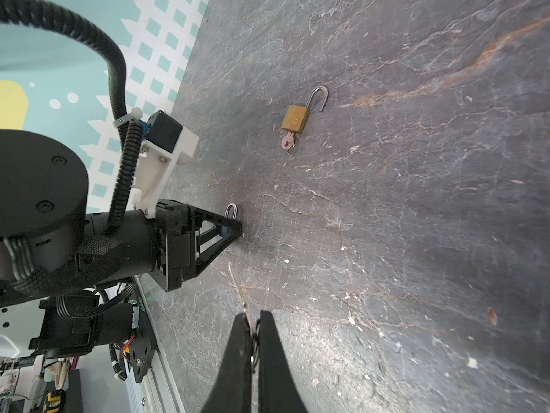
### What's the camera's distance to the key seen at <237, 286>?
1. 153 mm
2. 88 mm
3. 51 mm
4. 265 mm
4

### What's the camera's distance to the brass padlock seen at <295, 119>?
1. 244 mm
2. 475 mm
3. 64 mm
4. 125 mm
1

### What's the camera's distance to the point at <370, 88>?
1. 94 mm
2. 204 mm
2

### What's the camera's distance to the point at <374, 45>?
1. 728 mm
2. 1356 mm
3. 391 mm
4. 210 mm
4

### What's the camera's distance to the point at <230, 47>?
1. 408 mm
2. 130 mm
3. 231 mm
1

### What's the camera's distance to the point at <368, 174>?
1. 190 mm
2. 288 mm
1

